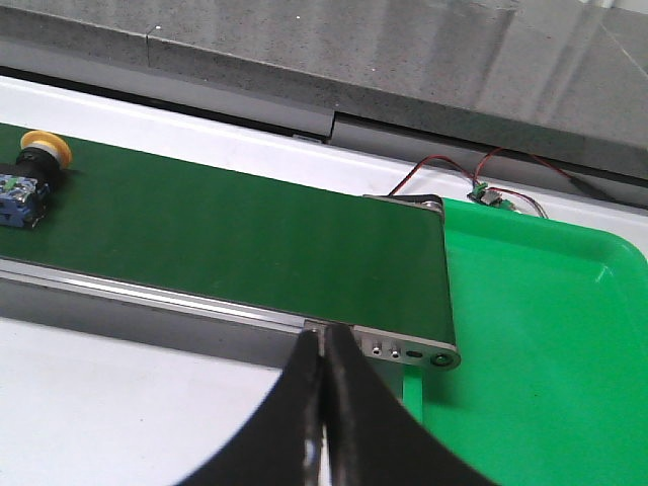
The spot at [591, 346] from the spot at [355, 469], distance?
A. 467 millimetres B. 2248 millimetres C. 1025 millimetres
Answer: A.
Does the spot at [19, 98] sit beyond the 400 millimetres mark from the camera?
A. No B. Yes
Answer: B.
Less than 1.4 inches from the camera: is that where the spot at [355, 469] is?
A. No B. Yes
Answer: A.
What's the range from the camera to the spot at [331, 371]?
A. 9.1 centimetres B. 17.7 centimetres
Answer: A.
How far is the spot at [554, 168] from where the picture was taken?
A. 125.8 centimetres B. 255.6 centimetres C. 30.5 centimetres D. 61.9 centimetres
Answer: D.
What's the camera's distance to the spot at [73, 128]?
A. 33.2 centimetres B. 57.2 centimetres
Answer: B.
